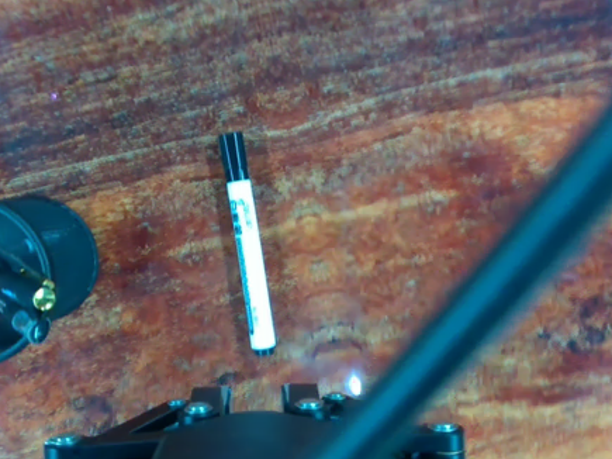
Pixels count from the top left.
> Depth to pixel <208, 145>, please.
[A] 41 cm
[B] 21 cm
[A] 41 cm
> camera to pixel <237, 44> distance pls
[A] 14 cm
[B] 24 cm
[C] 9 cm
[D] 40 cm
[D] 40 cm
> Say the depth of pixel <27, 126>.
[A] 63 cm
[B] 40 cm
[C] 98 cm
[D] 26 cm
[B] 40 cm
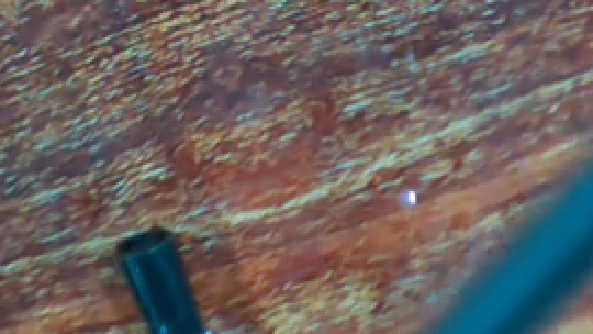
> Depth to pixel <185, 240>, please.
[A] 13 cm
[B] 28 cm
[B] 28 cm
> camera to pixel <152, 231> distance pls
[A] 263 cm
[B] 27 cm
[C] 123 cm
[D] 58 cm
[B] 27 cm
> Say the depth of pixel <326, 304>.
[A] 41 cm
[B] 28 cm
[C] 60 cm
[B] 28 cm
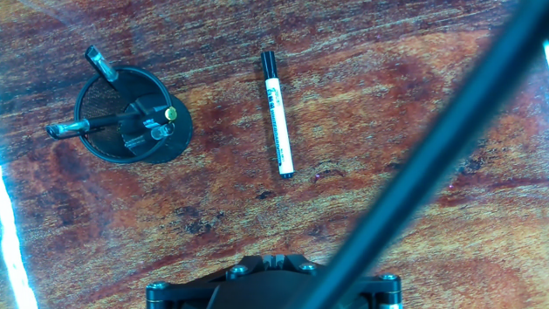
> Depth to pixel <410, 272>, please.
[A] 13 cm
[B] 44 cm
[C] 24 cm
[B] 44 cm
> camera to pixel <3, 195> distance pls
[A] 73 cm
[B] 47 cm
[B] 47 cm
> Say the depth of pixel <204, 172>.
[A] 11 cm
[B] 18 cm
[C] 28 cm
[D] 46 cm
[D] 46 cm
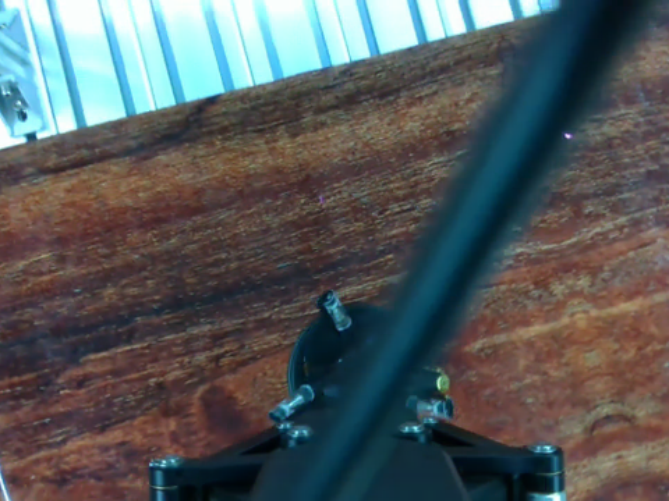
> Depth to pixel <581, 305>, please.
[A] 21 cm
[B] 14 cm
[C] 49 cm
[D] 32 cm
[C] 49 cm
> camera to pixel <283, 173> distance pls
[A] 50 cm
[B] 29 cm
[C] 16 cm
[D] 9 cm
[A] 50 cm
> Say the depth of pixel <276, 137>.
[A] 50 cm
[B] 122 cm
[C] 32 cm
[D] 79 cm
[A] 50 cm
